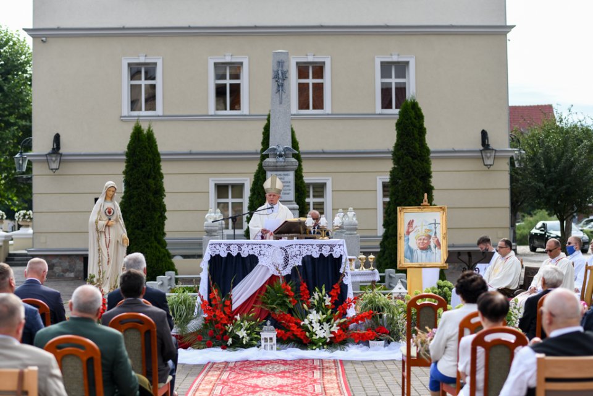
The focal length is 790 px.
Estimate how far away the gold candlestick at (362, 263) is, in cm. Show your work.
Opposite edges: (362, 253), (362, 270)
True size ≈ 28.1 cm
Apparent size = 270 - 253 = 17 px
Distance from the camera = focal length × true size / apparent size = 790 × 28.1 / 17 = 1305.8 cm
